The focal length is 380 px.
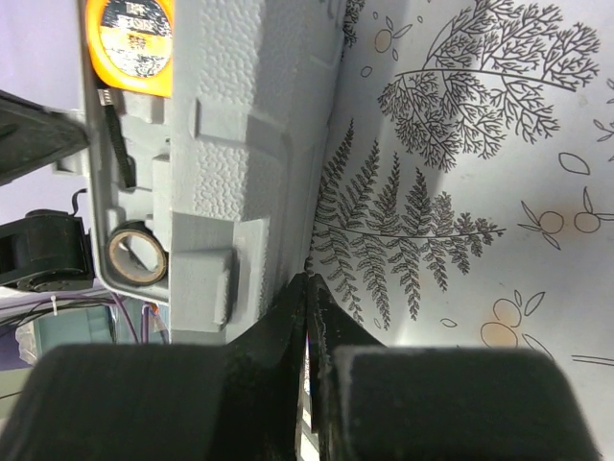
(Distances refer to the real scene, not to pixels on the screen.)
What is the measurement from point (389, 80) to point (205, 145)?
0.313 ft

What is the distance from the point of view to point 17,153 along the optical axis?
0.704 ft

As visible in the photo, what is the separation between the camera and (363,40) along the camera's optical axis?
0.160 m

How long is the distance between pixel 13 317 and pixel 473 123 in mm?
904

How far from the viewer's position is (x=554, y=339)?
0.113m

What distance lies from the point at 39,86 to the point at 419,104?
2.156 ft

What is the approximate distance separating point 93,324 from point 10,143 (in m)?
0.782

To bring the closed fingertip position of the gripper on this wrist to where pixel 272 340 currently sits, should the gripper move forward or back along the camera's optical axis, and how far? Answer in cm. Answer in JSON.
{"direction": "back", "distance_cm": 6.8}

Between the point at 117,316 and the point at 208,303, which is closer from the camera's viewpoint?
the point at 208,303

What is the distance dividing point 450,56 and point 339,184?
0.075 m

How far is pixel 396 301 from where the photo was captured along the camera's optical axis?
163 millimetres

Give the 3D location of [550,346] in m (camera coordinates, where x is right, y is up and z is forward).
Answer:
(0.074, -0.034, 0.115)

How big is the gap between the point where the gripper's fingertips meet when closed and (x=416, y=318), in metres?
0.048

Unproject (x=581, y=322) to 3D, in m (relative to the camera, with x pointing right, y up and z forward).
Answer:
(0.078, -0.025, 0.107)

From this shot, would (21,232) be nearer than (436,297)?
No

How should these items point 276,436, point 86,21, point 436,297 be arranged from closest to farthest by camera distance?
point 276,436
point 436,297
point 86,21

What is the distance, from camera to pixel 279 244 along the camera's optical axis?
123 millimetres

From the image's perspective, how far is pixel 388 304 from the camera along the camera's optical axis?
16.7cm

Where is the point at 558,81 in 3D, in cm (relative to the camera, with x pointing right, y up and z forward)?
(7.0, 4.3, 10.4)

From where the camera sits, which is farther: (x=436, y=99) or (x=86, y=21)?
(x=86, y=21)

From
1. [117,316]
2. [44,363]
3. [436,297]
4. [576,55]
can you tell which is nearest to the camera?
[44,363]

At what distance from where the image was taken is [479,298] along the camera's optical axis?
0.132 m

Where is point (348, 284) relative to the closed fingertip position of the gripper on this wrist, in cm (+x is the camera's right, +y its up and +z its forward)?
(2.0, -0.6, 3.8)

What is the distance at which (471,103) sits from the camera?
0.125 metres

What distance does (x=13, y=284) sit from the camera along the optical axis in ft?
1.267

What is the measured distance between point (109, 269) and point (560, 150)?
26.2 centimetres

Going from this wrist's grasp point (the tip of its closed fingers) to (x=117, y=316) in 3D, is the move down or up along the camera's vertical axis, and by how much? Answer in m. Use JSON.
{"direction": "down", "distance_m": 0.165}
